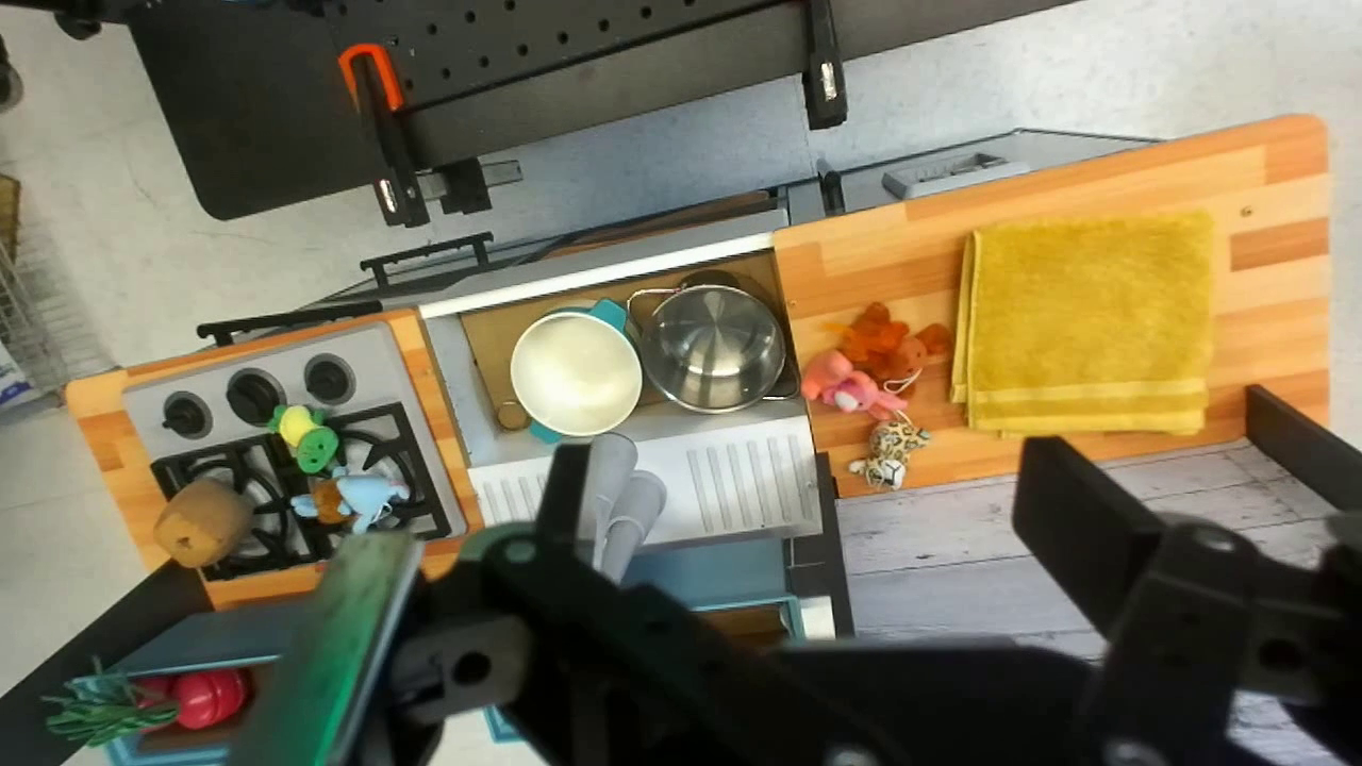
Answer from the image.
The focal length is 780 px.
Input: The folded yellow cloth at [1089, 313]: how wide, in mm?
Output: About 190mm
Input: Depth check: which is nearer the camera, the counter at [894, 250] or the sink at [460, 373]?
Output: The counter
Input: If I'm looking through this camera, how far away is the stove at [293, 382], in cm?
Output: About 72.4cm
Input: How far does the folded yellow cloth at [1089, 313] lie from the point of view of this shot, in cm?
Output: About 59.9cm
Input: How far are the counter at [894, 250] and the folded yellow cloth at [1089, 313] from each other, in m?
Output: About 0.154m
